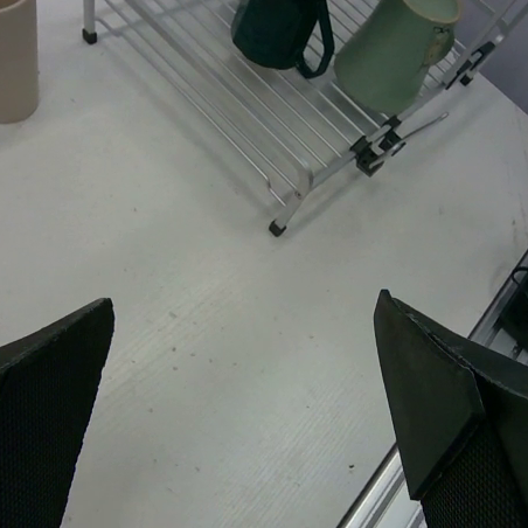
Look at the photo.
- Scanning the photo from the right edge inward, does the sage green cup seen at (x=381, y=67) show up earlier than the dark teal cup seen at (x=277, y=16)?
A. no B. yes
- B.
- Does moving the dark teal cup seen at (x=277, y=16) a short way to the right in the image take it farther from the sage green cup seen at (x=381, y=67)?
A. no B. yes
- A.
